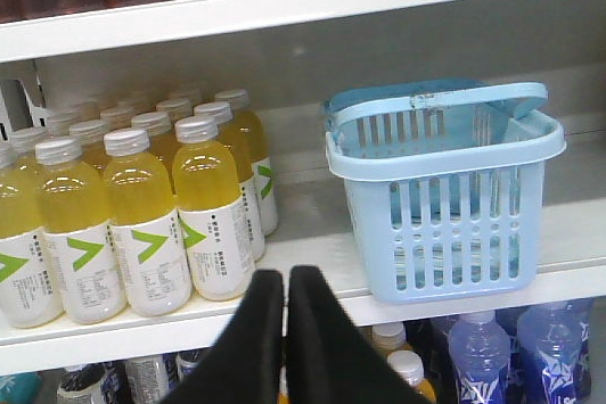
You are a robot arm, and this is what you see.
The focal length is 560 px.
- If the gripper travels 60 cm the way it's pointing, do its fingertips stop short of the point level with the basket at pixel x=441, y=168?
- No
- In the image, should the handle move up or down to reach the basket at pixel x=441, y=168?
- Down
- Quick check: is the basket at pixel x=441, y=168 on the right side of the gripper?
- Yes
- Is rightward gripper motion going to take it toward the handle?
- Yes
